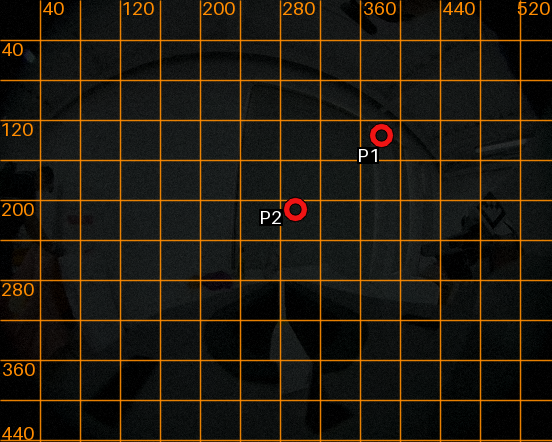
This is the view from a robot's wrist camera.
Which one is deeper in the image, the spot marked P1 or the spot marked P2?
the spot marked P1
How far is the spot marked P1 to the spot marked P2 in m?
1.617 m
